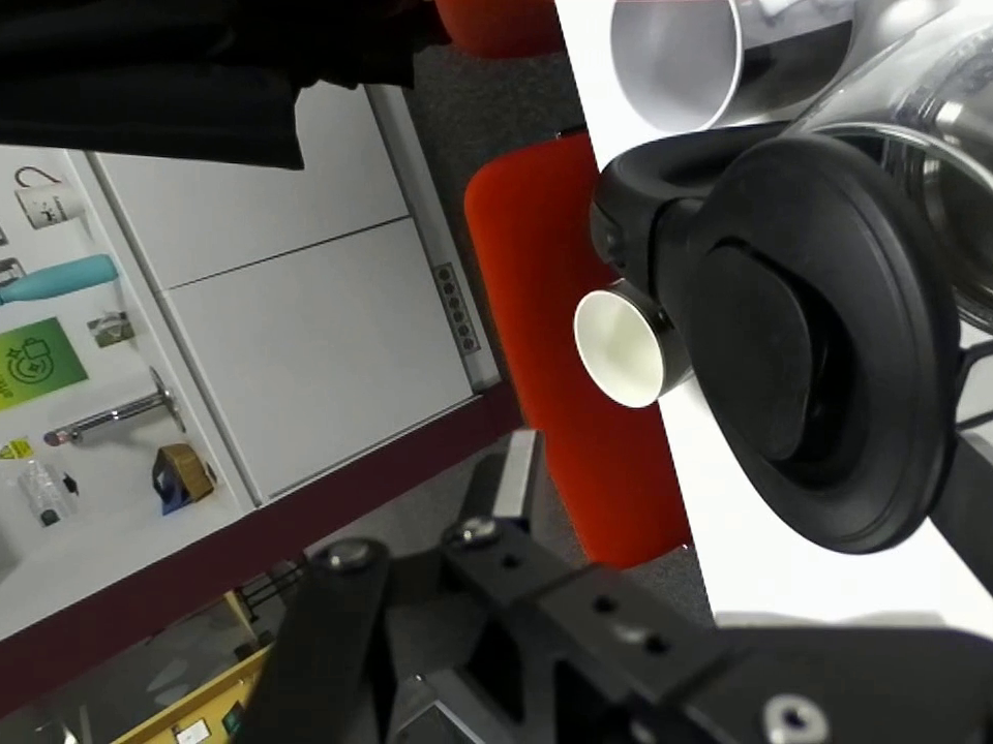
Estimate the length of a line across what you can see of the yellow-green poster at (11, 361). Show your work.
Physical size ≈ 19.8 cm
Edge pixels: (2, 332), (25, 402)
Apparent size = √((25 − 2)² + (402 − 332)²) = 74 px
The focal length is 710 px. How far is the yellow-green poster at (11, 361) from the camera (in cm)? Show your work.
Distance from the camera = focal length × physical size ÷ apparent size = 710 × 19.8 ÷ 74 = 190.0 cm
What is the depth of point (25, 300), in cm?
185.5
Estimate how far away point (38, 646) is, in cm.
163.7
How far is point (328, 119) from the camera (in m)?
1.94
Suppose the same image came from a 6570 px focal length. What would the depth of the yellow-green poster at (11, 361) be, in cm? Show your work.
Distance from the camera = focal length × physical size ÷ apparent size = 6570 × 19.8 ÷ 74 = 1757.9 cm
